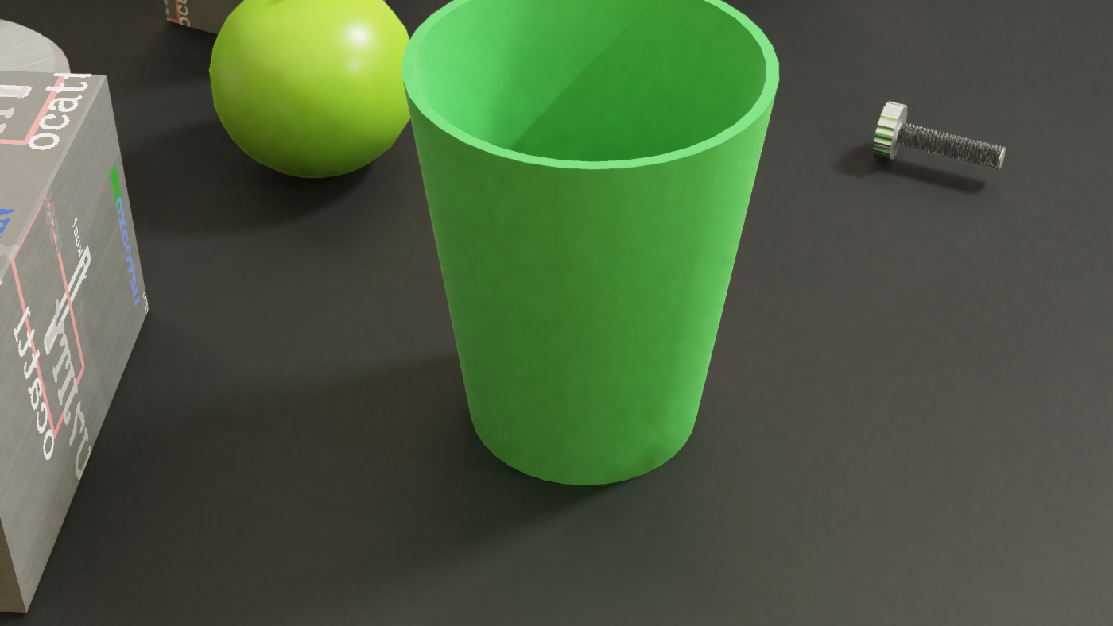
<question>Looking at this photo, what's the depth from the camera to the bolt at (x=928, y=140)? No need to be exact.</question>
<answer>Roughly 59 centimetres.</answer>
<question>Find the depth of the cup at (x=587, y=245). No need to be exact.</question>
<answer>Roughly 41 centimetres.</answer>
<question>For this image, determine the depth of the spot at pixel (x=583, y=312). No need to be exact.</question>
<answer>Roughly 43 centimetres.</answer>
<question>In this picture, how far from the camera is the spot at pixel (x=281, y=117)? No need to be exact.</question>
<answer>Roughly 55 centimetres.</answer>
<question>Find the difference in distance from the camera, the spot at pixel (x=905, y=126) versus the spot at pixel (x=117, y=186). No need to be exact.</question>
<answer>Roughly 10 centimetres.</answer>
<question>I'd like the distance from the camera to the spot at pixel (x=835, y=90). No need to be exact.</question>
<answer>Roughly 63 centimetres.</answer>
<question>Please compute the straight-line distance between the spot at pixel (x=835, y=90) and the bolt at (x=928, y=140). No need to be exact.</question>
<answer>Roughly 6 centimetres.</answer>
